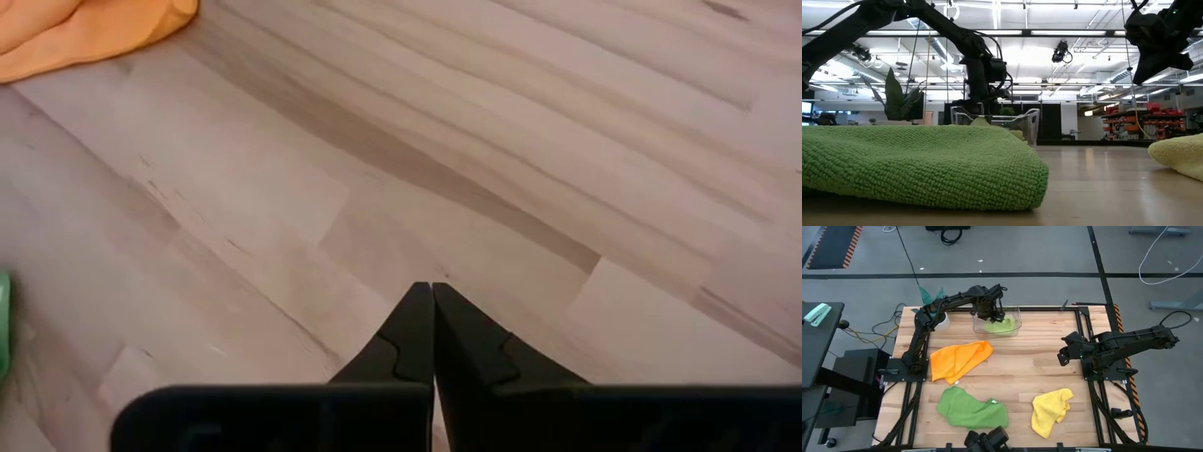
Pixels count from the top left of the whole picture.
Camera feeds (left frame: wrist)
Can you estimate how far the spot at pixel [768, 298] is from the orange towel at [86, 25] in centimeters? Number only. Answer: 54.6
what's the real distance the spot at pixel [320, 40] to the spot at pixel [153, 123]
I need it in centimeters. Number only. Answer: 15.7
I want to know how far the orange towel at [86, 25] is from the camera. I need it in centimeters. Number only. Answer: 36.6
